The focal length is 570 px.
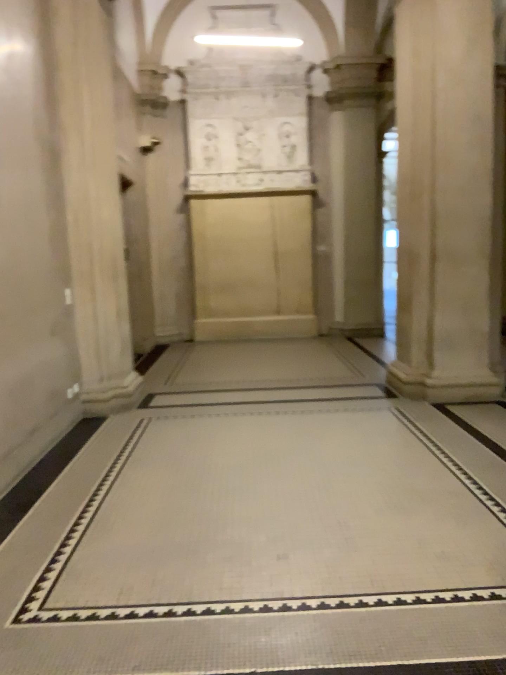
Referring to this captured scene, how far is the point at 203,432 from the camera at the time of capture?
186 inches

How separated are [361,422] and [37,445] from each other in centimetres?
263

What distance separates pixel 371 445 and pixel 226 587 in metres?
2.06

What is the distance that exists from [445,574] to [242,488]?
4.61 ft

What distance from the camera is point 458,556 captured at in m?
2.67

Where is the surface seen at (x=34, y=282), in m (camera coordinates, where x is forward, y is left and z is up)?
(4.35, 1.68, 0.41)

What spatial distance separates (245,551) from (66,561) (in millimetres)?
878

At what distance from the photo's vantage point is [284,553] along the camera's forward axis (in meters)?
2.76

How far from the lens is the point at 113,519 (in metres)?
3.21

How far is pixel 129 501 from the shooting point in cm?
344

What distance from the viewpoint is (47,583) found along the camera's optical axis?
2602mm

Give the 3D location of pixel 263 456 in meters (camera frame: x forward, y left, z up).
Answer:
(4.14, -0.07, -0.88)

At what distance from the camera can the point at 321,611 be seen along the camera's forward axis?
231cm

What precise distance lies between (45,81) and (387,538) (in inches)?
178

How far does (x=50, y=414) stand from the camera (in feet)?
15.2

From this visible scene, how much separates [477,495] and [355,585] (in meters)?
1.21

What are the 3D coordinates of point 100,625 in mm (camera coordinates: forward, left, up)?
(2285, 619, -1164)

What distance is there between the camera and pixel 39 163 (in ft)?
15.3
